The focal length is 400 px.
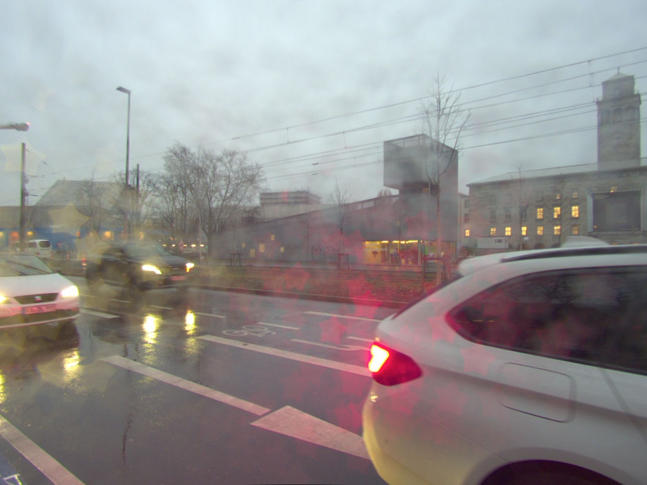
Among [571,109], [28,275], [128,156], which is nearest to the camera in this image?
[571,109]

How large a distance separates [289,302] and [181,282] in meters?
4.08

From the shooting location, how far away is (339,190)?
25524 millimetres

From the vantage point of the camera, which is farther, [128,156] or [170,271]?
[128,156]

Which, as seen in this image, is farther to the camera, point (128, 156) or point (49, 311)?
point (128, 156)

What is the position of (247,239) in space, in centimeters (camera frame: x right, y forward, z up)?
(-1150, 6002, 51)

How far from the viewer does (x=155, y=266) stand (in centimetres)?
1221

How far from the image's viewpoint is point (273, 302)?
10986mm

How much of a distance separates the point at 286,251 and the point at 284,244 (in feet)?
2.92

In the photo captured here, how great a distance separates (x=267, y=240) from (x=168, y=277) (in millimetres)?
45042

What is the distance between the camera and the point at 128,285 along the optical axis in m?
12.1

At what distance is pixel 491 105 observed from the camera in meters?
2.03

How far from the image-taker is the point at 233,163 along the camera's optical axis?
256 ft

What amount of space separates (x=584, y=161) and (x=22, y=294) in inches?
317

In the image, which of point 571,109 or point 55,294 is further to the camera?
point 55,294

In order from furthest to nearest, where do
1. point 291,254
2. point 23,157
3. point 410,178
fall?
point 291,254 → point 410,178 → point 23,157

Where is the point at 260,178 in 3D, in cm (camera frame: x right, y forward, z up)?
(-1197, 7547, 1169)

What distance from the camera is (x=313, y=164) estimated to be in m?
24.5

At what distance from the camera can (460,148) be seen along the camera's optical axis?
37.2ft

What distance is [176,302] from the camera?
12516 millimetres

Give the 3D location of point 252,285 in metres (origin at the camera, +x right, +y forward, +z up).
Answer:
(-2.52, 14.13, -1.49)

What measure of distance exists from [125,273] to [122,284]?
1.39 ft

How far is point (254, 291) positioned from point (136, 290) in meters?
3.62
